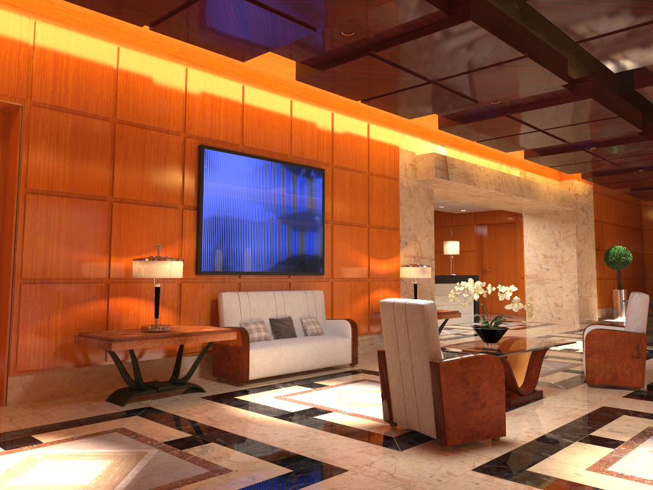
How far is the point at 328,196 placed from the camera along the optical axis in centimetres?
787

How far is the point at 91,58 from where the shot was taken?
5529 millimetres

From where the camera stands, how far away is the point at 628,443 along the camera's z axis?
3850 millimetres

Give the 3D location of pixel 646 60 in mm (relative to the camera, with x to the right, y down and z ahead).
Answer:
(3204, -1617, 5661)

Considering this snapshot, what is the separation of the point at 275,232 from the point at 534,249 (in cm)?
939

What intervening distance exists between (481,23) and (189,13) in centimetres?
250

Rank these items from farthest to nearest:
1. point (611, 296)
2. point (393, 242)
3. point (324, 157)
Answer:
point (611, 296)
point (393, 242)
point (324, 157)

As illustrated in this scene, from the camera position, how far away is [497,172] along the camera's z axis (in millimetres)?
10914

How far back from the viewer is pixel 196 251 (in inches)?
246

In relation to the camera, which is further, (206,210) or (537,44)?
(206,210)

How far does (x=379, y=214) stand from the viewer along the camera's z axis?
28.4 ft

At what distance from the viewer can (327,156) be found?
7900mm

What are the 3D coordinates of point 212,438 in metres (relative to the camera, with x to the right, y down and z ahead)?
(-0.79, 1.50, 3.93)

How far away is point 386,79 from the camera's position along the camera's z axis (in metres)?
6.23

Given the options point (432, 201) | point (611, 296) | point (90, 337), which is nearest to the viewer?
point (90, 337)

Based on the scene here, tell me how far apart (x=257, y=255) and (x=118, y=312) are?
1.80 meters

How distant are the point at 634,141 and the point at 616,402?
18.2 feet

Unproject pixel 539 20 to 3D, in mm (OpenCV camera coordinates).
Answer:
(2545, -2405, 6743)

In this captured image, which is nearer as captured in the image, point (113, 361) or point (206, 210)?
point (113, 361)

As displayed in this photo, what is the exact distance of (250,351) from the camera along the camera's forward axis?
5.82 metres

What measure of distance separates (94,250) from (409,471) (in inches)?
144

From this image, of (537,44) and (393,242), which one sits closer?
(537,44)

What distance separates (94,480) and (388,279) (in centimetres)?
611
